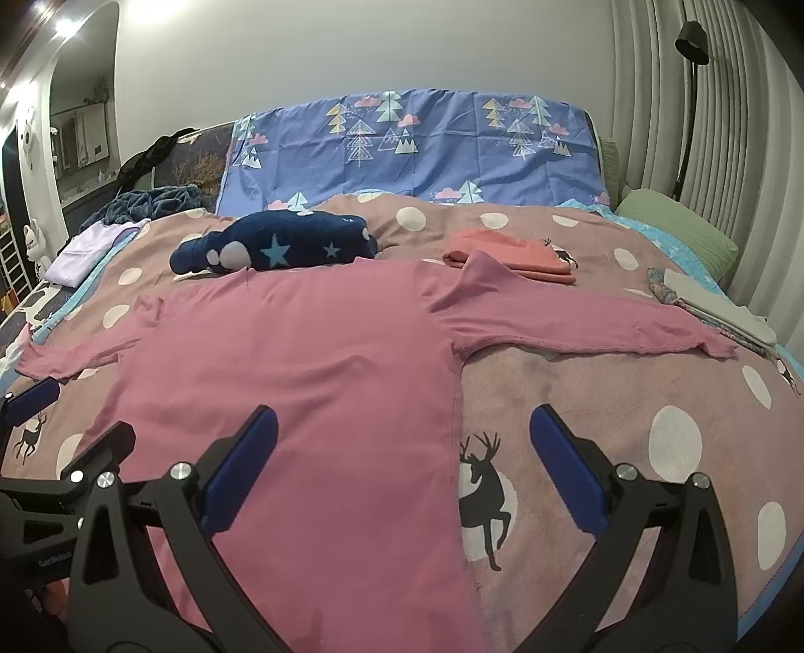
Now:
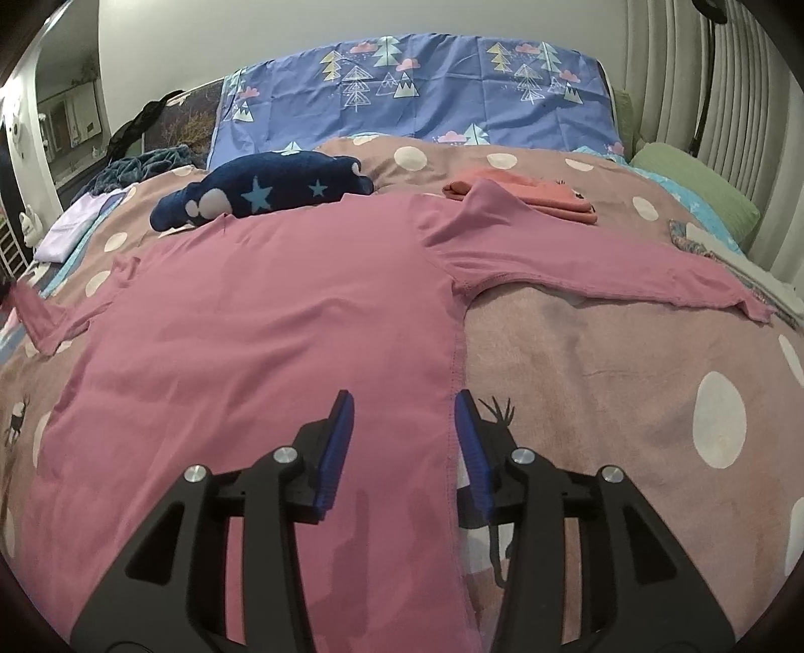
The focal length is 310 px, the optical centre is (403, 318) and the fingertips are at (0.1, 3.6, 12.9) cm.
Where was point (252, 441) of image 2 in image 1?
[295, 471]
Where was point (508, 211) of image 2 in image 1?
[498, 279]
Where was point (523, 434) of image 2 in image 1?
[507, 459]
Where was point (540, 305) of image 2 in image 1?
[521, 361]
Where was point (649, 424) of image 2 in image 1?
[609, 450]
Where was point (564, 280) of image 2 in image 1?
[541, 339]
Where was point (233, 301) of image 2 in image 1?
[263, 353]
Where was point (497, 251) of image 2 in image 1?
[487, 316]
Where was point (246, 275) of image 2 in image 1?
[273, 330]
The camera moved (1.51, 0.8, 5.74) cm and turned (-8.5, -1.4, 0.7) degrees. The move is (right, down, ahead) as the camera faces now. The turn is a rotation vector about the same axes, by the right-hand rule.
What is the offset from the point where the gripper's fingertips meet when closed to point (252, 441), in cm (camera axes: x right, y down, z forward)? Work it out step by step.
Match in image 1: (295, 471)
Lens distortion: too large to triangulate
Depth by eye ≈ 15.0 cm
Right of the camera ≈ -8.6 cm
Down from the camera ≈ 7.0 cm
Offset = (right, down, depth) − fingertips = (-8.6, 7.0, 15.0) − (0.1, 3.6, 12.9) = (-8.7, 3.4, 2.1) cm
Between the fingers? no
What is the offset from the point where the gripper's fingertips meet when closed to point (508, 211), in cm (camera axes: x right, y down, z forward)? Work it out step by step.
Match in image 1: (498, 279)
Lens distortion: too large to triangulate
Depth by eye ≈ 28.6 cm
Right of the camera ≈ 10.7 cm
Down from the camera ≈ -10.9 cm
Offset = (right, down, depth) − fingertips = (10.7, -10.9, 28.6) − (0.1, 3.6, 12.9) = (10.6, -14.5, 15.7) cm
Between the fingers? no
